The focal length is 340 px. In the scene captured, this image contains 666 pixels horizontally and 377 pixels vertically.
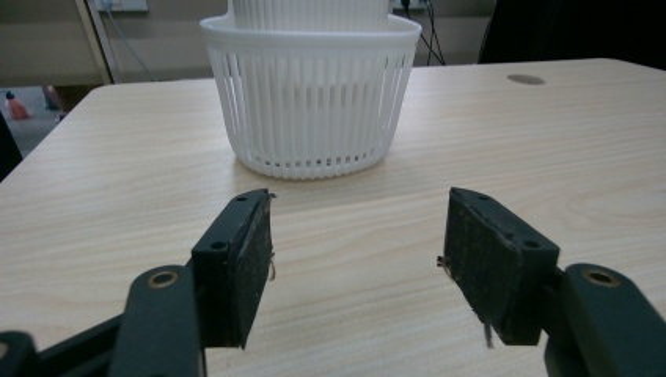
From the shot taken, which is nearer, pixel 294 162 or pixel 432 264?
pixel 432 264

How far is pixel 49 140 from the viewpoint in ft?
0.900

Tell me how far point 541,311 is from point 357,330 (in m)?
0.088

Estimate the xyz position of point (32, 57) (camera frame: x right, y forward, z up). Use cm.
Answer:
(-109.2, 122.9, 47.8)

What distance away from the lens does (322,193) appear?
227 millimetres

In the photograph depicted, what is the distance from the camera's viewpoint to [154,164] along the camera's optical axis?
25.0 centimetres

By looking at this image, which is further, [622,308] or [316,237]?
[316,237]

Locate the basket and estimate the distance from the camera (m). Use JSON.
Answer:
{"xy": [310, 101], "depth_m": 0.202}

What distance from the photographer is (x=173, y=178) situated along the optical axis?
0.235 metres

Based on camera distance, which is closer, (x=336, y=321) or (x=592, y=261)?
(x=336, y=321)

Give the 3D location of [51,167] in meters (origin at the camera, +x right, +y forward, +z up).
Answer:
(-0.201, 0.241, 0.015)

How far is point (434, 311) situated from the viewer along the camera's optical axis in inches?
6.06

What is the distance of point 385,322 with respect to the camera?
148mm

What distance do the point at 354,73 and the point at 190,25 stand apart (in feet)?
4.565

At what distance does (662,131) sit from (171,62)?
1504 millimetres

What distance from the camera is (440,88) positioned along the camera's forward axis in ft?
1.428

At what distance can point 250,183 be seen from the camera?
0.234 m

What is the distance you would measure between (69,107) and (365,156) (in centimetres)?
214.4
